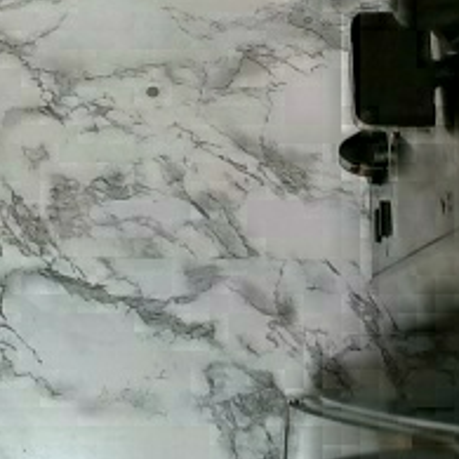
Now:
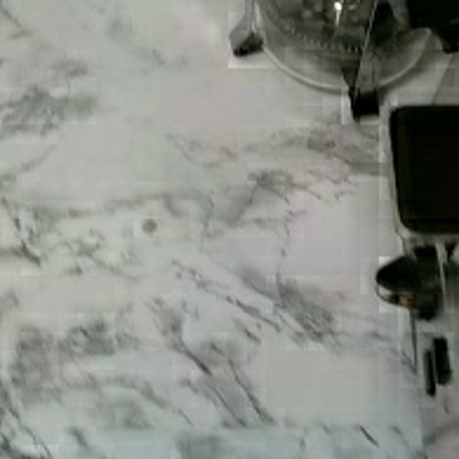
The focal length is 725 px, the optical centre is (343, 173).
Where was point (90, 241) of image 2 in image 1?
[104, 103]
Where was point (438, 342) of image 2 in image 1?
[384, 204]
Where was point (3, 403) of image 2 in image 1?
[44, 236]
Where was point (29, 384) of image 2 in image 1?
[63, 222]
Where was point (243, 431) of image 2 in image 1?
[235, 262]
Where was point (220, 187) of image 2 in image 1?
[211, 57]
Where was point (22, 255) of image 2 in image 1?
[48, 114]
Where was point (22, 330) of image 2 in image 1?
[53, 177]
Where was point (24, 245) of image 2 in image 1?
[49, 106]
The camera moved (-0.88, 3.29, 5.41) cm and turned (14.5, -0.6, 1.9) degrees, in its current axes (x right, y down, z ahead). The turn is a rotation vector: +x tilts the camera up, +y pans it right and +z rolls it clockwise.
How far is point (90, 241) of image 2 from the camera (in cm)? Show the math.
Same point in image 1: (104, 103)
Lens distortion: small
With the camera's turn undone = (104, 103) rotated by (-14.5, 0.6, -1.9) degrees = (111, 295)
Shift in y = 295 - 241 = 54 px
Pixels from centre = 295 - 173 = 122 px
Depth = (focal length × move down - pixels from centre × move ahead) / shift = (725 × 3.29 - 122 × 5.41) / 54 = (2385.25 - 660.02) / 54 = 1725.23 / 54 = 31.9 cm
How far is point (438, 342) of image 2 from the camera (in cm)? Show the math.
Same point in image 1: (384, 204)
Lens distortion: small
With the camera's turn undone = (384, 204) rotated by (-14.5, 0.6, -1.9) degrees = (398, 392)
Shift in y = 392 - 342 = 50 px
Pixels from centre = 392 - 173 = 219 px
Depth = (focal length × move down - pixels from centre × move ahead) / shift = (725 × 3.29 - 219 × 5.41) / 50 = (2385.25 - 1184.79) / 50 = 1200.46 / 50 = 24.0 cm
